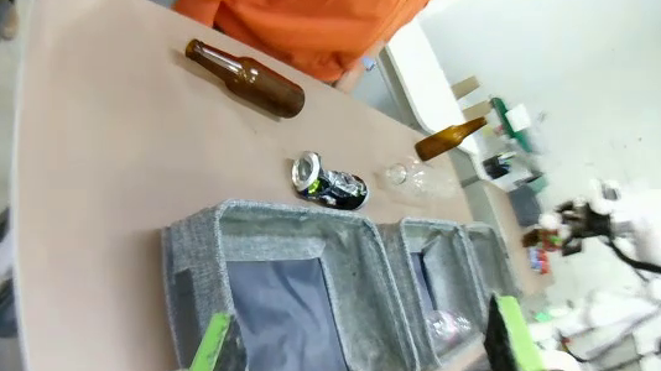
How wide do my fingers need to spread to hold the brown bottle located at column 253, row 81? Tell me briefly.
2.1 inches or so.
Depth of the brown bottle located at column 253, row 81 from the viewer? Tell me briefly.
Roughly 22.8 inches from the viewpoint.
